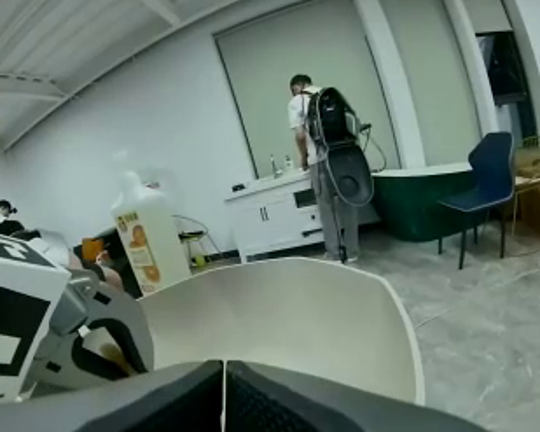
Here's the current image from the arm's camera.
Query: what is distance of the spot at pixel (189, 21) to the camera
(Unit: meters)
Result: The camera depth at the spot at pixel (189, 21) is 2.43 m.
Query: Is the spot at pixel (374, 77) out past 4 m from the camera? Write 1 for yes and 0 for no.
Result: 0
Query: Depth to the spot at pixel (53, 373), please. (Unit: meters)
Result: In camera coordinates, the spot at pixel (53, 373) has a depth of 0.13 m.
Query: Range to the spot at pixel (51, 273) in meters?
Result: From the viewpoint of this photo, the spot at pixel (51, 273) is 0.11 m away.
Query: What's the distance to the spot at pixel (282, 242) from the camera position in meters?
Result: The spot at pixel (282, 242) sits 2.50 m from the camera.
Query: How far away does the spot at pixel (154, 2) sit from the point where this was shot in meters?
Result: The camera sees the spot at pixel (154, 2) at a depth of 1.94 m.
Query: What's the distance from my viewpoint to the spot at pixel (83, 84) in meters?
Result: In camera coordinates, the spot at pixel (83, 84) has a depth of 2.72 m.
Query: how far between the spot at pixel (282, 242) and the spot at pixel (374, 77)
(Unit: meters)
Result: Straight-line distance, the spot at pixel (282, 242) to the spot at pixel (374, 77): 2.00 m.
